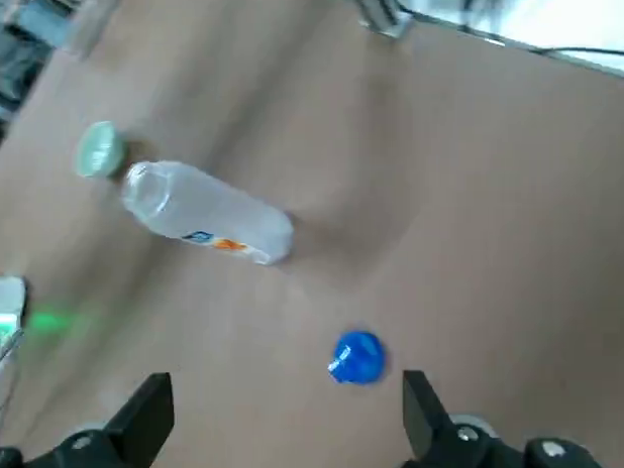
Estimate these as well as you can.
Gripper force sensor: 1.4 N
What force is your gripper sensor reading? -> My gripper force sensor reads 1.4 N.
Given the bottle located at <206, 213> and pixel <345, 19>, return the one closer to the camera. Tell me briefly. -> That would be the bottle located at <206, 213>.
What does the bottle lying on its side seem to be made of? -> Translucent plastic, it seems.
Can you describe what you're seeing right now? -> I see a brownish surface with a whitish bottle lying on its side, a pale green round object by its neck, a small shiny blue object, and two black gripper fingers at the bottom edge.
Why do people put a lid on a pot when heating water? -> A lid traps heat and steam, so the water boils sooner.
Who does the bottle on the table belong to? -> Can't tell from the photo.
